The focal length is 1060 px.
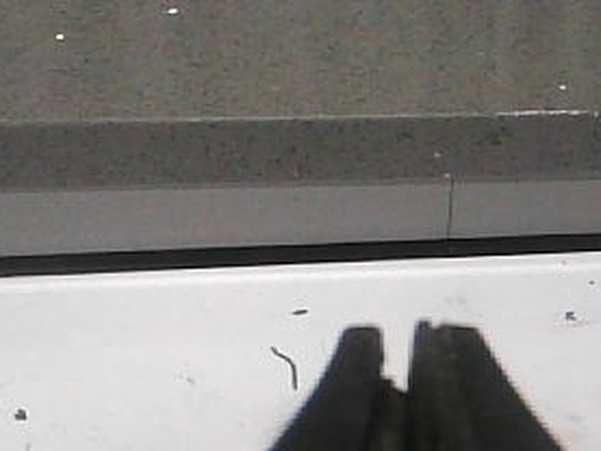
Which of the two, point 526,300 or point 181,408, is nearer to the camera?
point 181,408

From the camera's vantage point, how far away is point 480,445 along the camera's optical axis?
0.092 meters

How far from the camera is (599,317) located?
569 mm

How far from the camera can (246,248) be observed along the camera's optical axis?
62.4 cm

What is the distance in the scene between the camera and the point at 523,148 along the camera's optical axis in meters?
0.581

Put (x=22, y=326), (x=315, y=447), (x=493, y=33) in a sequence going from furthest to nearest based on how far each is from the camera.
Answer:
(x=493, y=33)
(x=22, y=326)
(x=315, y=447)

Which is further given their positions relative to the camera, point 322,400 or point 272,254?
point 272,254

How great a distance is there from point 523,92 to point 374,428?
516mm

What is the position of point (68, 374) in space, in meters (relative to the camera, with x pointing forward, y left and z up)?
(0.546, 0.113, -0.072)

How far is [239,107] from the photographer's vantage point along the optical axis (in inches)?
22.88

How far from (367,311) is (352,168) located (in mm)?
79

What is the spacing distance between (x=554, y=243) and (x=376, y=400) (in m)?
0.540

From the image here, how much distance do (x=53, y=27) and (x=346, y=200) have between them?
22.1 centimetres

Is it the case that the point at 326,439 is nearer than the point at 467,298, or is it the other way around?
the point at 326,439

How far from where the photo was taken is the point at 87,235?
611 millimetres

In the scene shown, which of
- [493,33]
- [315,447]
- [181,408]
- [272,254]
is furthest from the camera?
[493,33]

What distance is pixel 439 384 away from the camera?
10.5 centimetres

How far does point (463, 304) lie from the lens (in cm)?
58.4

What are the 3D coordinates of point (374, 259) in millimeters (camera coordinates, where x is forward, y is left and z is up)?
(622, -43, -20)

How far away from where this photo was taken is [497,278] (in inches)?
23.72

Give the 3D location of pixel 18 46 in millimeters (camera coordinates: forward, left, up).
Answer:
(650, 166, 107)

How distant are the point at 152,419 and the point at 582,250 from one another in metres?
0.271

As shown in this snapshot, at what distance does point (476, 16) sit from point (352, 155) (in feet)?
0.562
